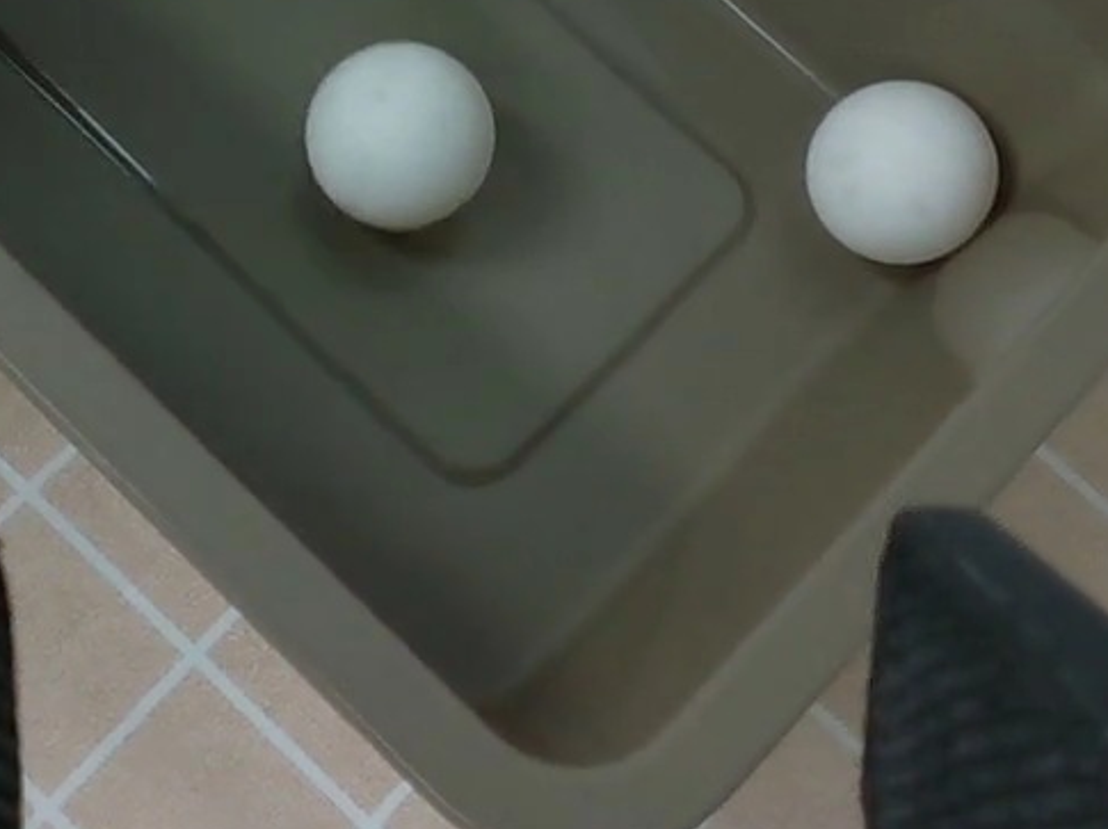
The true width of the table tennis ball located at (400, 124) is 4.0cm.
The depth of the table tennis ball located at (400, 124) is 43.2cm.
